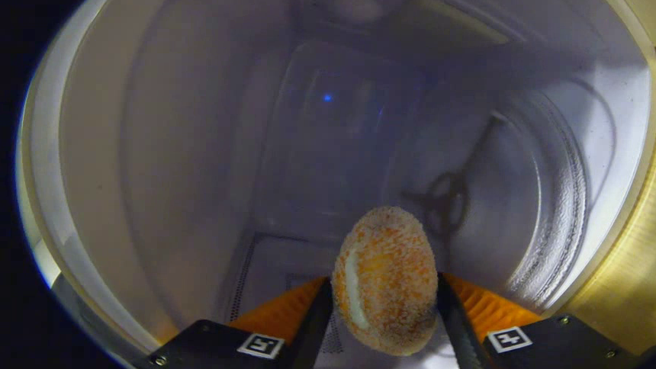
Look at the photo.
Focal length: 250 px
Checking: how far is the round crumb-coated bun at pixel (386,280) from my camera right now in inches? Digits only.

3.9

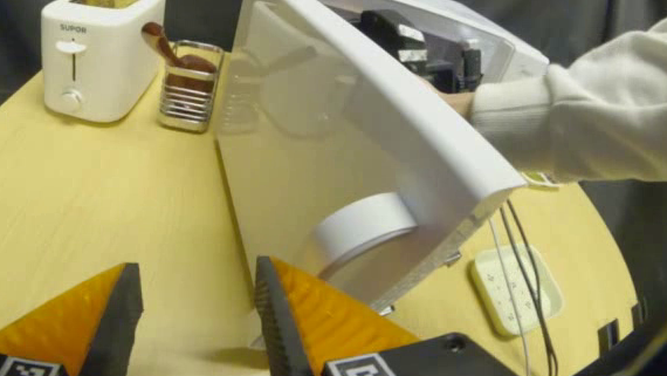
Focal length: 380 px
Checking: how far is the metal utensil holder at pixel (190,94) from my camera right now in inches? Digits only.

17.7

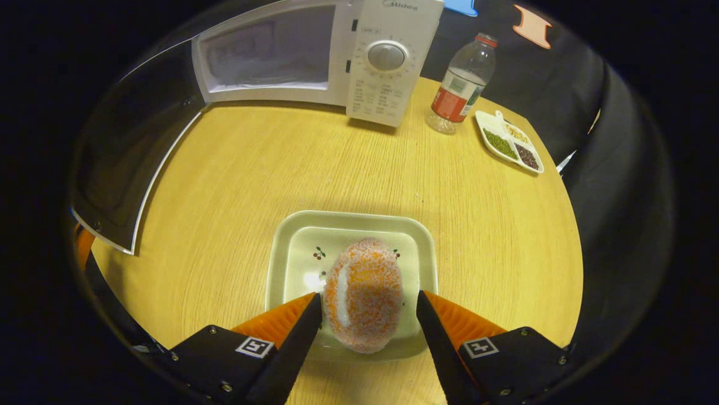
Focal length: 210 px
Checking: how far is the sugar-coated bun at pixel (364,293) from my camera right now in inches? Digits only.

4.9

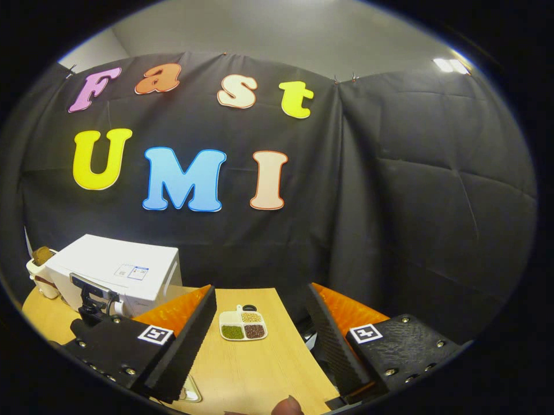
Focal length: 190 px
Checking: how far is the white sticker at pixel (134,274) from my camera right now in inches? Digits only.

12.9

